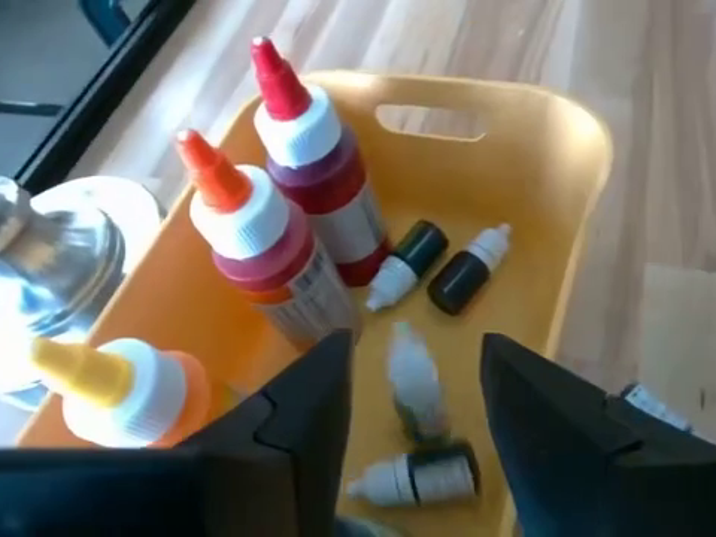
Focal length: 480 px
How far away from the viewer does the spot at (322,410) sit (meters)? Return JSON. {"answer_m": 0.070}
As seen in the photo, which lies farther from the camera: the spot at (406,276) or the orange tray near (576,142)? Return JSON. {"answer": "spot at (406,276)"}
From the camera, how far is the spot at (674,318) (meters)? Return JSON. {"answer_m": 0.194}
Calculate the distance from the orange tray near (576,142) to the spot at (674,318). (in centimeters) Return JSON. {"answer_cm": 9.1}
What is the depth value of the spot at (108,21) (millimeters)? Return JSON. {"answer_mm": 444}
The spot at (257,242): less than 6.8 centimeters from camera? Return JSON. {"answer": false}
